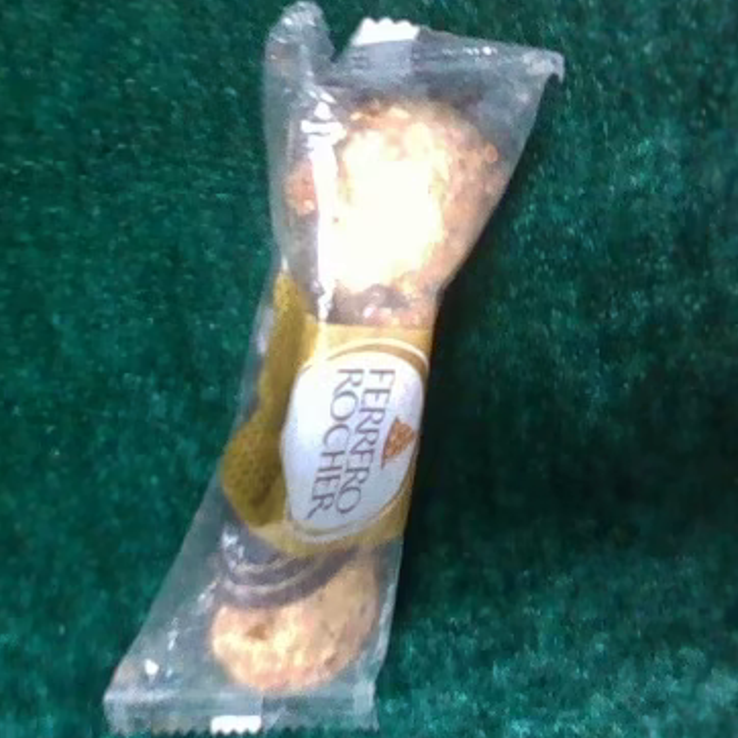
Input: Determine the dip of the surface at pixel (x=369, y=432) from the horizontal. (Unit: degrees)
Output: 31 degrees
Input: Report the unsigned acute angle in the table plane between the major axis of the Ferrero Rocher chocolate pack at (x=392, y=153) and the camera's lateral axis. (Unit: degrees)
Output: 76 degrees
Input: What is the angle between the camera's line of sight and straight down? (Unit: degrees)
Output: 17 degrees
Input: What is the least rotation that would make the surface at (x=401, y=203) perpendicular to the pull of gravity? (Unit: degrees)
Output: 20 degrees
